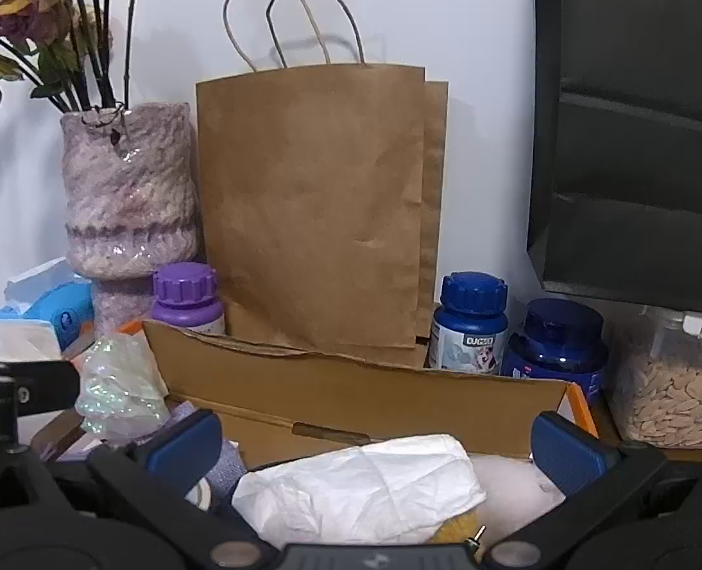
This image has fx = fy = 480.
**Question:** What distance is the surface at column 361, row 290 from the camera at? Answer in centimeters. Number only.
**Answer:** 36.2

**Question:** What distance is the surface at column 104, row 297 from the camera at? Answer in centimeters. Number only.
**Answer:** 39.8

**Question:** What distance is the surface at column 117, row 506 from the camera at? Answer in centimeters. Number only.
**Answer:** 7.0

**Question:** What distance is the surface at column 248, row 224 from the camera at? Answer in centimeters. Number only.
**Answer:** 38.7

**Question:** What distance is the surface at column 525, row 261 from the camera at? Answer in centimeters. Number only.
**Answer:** 40.2

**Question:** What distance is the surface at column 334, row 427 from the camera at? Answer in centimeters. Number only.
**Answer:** 33.8

